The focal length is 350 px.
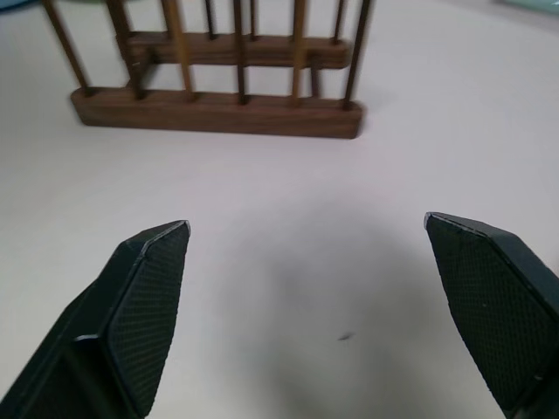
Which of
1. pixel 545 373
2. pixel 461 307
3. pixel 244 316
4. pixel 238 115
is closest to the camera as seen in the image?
pixel 545 373

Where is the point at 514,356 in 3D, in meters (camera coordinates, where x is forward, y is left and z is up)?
(0.065, -0.046, -0.028)

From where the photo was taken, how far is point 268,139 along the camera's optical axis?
9.37 inches

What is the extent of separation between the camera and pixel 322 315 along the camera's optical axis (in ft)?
0.49

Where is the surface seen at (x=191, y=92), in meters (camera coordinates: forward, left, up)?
(0.235, 0.057, 0.079)

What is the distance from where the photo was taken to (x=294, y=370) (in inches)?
5.38

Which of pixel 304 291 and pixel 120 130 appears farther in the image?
pixel 120 130

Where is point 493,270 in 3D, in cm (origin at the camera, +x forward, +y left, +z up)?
(7.2, -4.6, -1.3)

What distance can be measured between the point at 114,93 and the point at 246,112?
0.320 ft

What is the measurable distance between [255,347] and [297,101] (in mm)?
162

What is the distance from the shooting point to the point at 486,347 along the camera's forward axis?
0.07 m

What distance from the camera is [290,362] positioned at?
13.9cm

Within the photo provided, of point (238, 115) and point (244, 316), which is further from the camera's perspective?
point (238, 115)

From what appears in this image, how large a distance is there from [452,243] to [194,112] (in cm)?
19.6

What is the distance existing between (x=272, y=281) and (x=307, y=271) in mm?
18

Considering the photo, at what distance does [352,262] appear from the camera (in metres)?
0.17

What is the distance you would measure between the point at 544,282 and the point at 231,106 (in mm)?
211

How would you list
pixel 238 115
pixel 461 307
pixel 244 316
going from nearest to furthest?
pixel 461 307 → pixel 244 316 → pixel 238 115

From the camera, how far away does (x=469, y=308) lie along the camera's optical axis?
0.08 m

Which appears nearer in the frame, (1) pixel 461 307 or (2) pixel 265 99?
(1) pixel 461 307

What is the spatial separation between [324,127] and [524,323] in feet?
0.62

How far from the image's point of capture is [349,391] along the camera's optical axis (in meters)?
0.13

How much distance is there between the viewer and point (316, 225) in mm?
182
